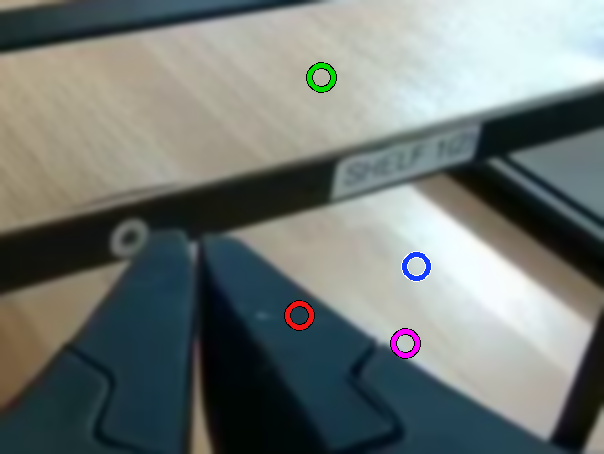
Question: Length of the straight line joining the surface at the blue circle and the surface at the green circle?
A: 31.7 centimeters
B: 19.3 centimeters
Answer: B

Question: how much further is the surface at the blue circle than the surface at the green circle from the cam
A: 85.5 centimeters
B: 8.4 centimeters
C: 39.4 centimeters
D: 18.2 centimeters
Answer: D

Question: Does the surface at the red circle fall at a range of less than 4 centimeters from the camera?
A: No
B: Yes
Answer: A

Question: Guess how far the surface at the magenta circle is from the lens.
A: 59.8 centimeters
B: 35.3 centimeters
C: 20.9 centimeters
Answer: B

